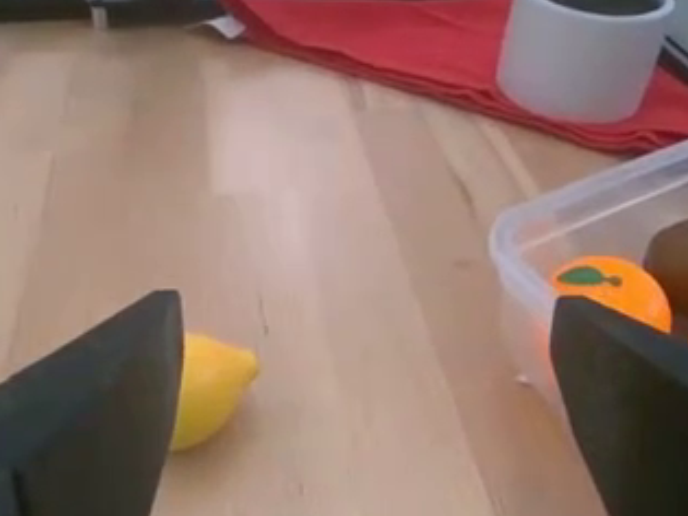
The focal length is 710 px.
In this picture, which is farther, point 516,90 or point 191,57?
point 191,57

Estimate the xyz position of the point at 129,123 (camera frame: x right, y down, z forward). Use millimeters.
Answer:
(-139, -88, 450)

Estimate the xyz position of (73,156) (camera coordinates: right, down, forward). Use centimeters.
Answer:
(-16.5, -6.2, 42.0)

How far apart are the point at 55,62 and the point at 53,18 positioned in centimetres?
7.9

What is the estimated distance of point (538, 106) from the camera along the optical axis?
1.553 ft

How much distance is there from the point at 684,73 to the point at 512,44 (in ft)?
0.43

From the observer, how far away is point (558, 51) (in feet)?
1.47

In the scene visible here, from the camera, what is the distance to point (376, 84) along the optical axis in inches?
19.94

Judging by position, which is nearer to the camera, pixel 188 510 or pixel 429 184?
pixel 188 510

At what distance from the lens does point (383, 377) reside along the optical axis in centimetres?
31.3

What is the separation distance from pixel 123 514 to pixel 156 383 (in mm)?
16

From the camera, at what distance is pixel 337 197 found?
0.41 metres

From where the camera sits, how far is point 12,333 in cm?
31.7

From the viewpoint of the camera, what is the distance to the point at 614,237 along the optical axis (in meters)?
0.33

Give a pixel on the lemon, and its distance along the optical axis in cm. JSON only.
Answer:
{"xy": [206, 388], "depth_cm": 26.3}

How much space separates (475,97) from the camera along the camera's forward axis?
483 mm

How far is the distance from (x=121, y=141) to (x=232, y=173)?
80 millimetres
